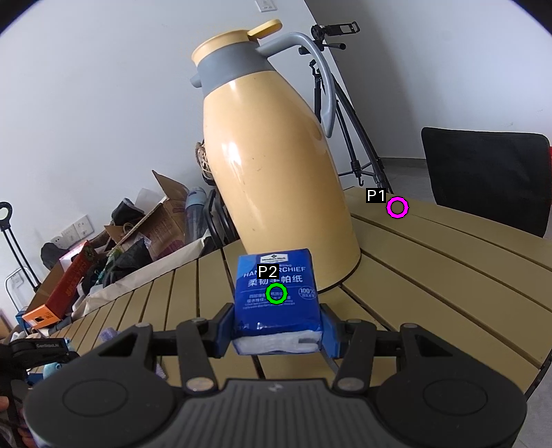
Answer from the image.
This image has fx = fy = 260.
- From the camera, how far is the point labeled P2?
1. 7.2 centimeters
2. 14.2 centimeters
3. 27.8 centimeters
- 2
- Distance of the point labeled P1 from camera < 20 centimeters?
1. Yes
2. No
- 2
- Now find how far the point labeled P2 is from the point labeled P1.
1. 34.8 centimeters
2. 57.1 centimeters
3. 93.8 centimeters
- 1
